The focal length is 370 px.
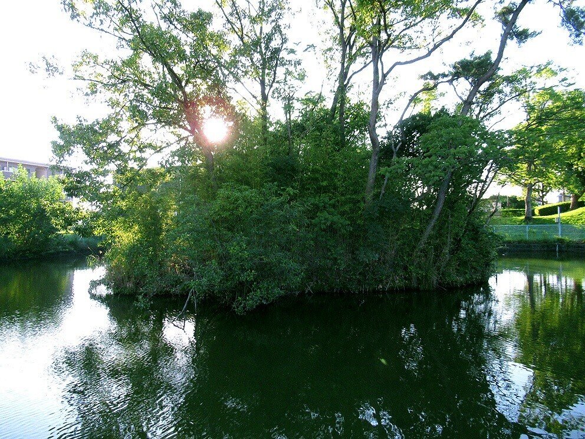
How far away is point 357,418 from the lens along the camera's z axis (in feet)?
17.1

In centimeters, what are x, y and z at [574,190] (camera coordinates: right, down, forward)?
(1751, -178, 2303)

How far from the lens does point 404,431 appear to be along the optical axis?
16.1 ft

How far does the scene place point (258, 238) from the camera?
1060 centimetres

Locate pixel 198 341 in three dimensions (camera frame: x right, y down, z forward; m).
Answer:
(-2.18, 2.82, 8.59)

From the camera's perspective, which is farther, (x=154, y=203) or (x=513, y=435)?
(x=154, y=203)

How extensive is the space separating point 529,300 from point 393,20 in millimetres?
10773

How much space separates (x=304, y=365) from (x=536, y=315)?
7592mm

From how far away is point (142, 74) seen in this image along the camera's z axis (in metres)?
12.6

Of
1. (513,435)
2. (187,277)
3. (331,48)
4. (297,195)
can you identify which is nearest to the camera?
(513,435)

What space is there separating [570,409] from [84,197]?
44.0 ft

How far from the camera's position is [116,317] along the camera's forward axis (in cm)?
1073

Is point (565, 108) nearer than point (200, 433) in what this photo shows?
No

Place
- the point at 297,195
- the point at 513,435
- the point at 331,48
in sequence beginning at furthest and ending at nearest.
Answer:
1. the point at 331,48
2. the point at 297,195
3. the point at 513,435

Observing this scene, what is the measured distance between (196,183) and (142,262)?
319 centimetres

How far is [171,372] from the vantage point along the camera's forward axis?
6.83m

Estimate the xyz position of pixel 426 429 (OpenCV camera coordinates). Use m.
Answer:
(1.77, 2.78, 4.91)

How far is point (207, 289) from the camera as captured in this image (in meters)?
10.6

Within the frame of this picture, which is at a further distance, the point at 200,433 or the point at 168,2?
the point at 168,2

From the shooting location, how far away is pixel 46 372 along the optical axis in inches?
267

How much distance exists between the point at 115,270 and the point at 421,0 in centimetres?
1441

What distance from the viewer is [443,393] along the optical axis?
595 centimetres

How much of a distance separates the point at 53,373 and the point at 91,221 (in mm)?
6893
